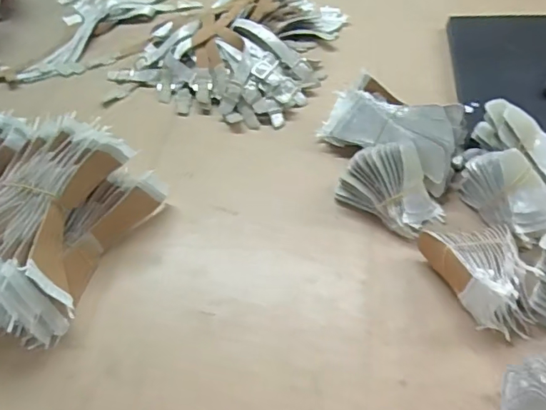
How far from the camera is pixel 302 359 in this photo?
1.619 feet

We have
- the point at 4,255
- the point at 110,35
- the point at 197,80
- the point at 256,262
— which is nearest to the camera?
the point at 4,255

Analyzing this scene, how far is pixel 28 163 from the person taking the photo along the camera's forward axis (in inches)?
22.25

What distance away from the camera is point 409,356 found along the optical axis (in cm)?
49.9

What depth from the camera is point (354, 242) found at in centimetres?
57.8

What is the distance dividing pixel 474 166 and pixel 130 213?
0.395m

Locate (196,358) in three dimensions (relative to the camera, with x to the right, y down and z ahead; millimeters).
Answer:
(-72, 146, 490)

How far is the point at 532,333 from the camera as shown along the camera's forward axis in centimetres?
49.2

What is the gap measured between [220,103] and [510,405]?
20.12 inches

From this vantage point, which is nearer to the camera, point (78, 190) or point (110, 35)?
point (78, 190)

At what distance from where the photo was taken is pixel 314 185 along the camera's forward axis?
645mm

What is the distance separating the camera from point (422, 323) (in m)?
0.518

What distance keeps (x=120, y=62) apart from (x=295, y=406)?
1.973 feet

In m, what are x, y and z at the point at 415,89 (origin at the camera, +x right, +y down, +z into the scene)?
(0.209, -0.169, 0.759)

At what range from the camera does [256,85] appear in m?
0.717

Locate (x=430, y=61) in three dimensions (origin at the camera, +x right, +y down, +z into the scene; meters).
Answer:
(0.244, -0.222, 0.802)

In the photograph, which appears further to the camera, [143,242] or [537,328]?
[143,242]

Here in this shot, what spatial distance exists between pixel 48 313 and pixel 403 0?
804 millimetres

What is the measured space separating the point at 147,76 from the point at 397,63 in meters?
0.388

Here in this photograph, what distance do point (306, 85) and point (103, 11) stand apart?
411 mm

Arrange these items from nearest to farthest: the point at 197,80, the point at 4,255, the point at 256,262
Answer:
the point at 4,255
the point at 256,262
the point at 197,80

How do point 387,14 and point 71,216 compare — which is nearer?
point 71,216

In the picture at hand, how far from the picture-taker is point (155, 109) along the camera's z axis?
2.469 ft
